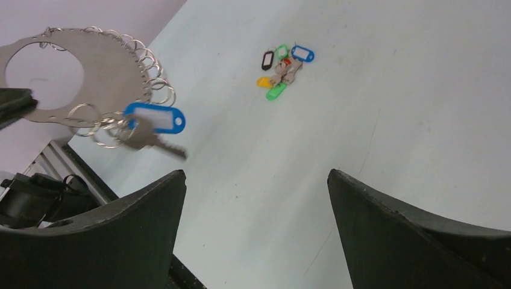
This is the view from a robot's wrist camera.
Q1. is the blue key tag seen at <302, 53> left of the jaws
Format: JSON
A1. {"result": false}

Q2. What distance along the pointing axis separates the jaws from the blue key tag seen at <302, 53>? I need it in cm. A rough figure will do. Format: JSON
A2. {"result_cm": 36}

